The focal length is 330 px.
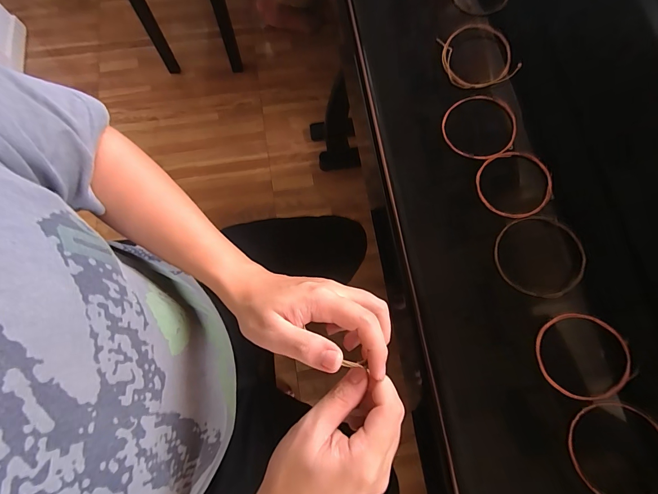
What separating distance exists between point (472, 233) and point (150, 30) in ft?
5.554

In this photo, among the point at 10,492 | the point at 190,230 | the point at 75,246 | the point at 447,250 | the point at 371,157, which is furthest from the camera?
the point at 447,250

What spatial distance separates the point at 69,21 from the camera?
143.6cm

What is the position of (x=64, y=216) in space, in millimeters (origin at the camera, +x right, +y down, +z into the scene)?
(-175, -20, 219)

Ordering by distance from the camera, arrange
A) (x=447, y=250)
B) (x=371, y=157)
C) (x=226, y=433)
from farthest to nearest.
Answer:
(x=447, y=250) > (x=371, y=157) > (x=226, y=433)

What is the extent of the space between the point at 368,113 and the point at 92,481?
133.0 centimetres

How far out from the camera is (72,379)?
187mm

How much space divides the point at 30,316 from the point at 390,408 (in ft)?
0.690

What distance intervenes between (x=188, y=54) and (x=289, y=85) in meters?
0.474

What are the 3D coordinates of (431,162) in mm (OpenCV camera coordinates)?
(658, -539, 2121)

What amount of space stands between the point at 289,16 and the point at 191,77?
1.507 ft

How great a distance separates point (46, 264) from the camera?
183 millimetres

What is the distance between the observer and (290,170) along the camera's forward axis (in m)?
1.206

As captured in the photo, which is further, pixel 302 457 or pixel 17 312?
pixel 302 457

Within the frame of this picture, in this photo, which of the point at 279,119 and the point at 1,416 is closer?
the point at 1,416

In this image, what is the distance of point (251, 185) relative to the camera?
1181mm

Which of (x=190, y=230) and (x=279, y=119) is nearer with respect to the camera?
(x=190, y=230)

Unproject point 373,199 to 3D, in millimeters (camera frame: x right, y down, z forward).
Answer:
(171, -180, 1266)

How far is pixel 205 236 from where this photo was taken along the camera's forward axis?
1.004 feet

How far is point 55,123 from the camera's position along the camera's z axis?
253 mm

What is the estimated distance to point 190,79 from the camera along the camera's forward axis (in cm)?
130.2

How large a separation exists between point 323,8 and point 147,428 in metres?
1.510

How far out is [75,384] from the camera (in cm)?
18.9
